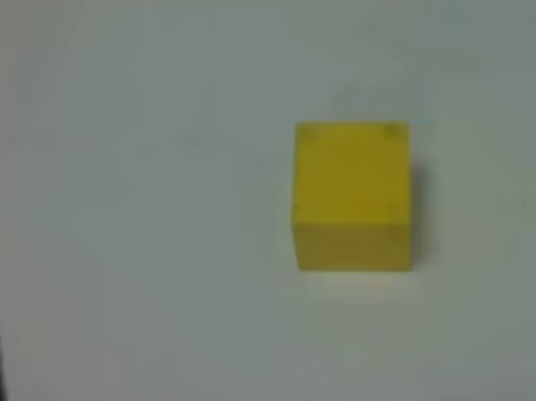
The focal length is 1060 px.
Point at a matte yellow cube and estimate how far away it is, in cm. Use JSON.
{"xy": [350, 163], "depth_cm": 36.0}
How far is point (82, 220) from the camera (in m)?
0.394
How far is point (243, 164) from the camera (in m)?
0.407
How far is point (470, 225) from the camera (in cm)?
38.8
